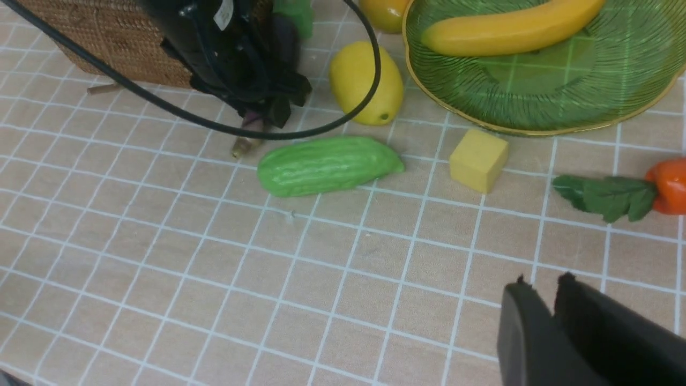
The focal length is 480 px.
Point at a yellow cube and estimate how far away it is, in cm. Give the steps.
Pixel: (479, 154)
Opposite edges: (465, 184), (490, 134)
Span in pixels = sqrt((490 - 465)^2 + (184 - 134)^2) = 56 px
Physical span: about 4.6 cm
Distance from the camera = focal length * physical span / span in pixels = 480 * 4.6 / 56 = 39.4 cm
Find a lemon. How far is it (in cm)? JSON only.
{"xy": [351, 68], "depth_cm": 43.8}
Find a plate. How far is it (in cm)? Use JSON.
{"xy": [570, 87], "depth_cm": 44.5}
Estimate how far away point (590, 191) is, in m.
0.35
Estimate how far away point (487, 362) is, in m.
0.35
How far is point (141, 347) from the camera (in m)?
0.41
